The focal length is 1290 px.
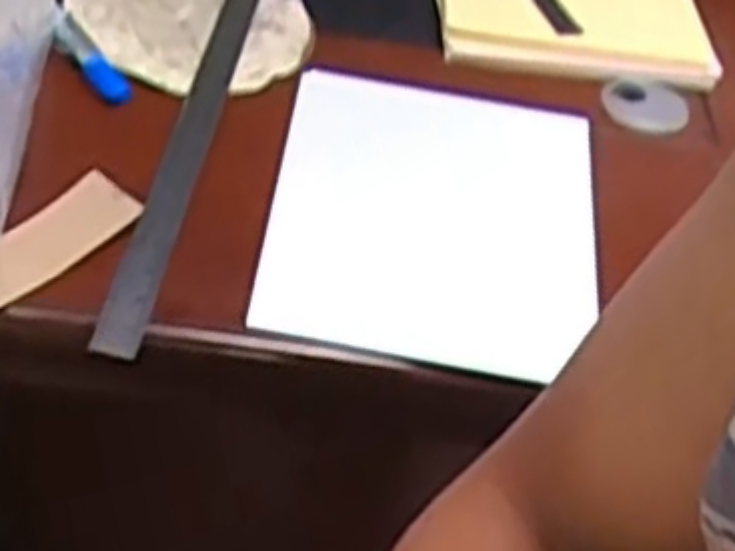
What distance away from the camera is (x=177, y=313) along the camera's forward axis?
771 millimetres

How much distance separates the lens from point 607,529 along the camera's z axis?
1.233 feet

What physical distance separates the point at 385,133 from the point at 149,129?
0.179 meters

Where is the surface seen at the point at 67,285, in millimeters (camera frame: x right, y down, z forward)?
(-186, 7, 786)

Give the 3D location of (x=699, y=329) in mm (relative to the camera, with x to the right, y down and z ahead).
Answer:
(82, 13, 333)

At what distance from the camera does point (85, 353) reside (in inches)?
30.51

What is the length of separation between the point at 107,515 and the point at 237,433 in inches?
5.97

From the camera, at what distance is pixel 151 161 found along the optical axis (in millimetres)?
848

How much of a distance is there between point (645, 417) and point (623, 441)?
1.2 cm

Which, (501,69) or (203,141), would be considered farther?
(501,69)

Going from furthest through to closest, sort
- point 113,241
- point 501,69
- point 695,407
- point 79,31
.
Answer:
point 501,69 → point 79,31 → point 113,241 → point 695,407

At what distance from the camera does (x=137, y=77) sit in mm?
912

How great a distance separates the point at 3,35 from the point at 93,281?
16.3cm

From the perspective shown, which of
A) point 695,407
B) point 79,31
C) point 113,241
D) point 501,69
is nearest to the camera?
point 695,407

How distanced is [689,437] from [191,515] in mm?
653

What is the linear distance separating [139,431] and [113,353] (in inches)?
4.66

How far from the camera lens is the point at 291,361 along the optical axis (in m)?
0.795

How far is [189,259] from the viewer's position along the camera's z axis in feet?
2.606

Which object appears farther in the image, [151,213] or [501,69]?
[501,69]

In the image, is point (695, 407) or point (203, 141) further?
point (203, 141)

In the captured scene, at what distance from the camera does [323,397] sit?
83.6cm

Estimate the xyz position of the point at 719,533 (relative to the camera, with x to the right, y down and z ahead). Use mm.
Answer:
(78, 58, 304)

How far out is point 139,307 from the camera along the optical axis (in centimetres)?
76.8
